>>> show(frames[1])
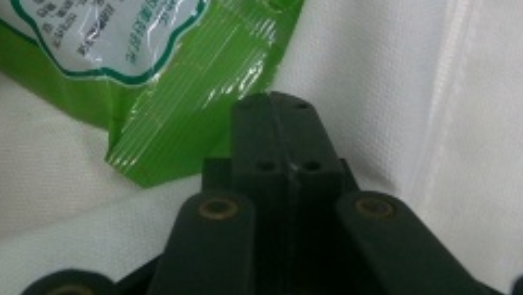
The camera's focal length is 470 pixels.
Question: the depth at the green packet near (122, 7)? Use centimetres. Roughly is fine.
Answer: 10

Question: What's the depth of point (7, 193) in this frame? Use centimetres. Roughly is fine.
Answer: 10

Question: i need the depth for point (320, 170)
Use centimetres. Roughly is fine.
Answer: 8

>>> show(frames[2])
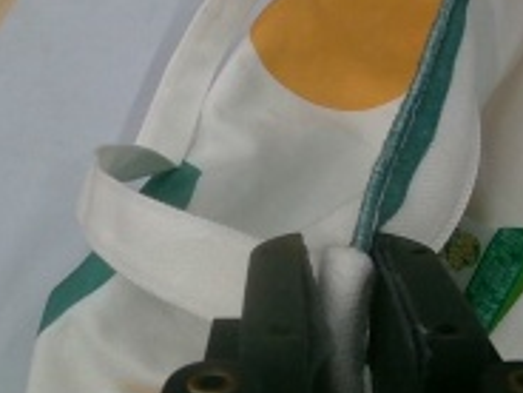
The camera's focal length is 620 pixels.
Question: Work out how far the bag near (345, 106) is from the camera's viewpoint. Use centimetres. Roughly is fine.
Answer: 31

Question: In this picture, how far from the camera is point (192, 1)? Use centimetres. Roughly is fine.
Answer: 38

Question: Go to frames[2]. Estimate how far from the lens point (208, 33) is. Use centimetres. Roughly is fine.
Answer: 30

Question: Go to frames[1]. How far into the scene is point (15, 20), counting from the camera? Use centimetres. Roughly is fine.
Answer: 10

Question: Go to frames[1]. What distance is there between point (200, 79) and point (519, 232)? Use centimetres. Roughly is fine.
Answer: 8

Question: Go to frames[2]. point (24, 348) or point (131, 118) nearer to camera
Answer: point (24, 348)

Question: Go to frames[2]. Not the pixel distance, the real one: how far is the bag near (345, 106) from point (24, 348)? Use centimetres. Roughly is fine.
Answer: 19

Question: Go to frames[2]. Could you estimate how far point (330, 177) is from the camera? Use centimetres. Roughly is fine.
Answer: 29

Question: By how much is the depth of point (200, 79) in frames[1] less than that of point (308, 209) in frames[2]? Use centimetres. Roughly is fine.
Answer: 17

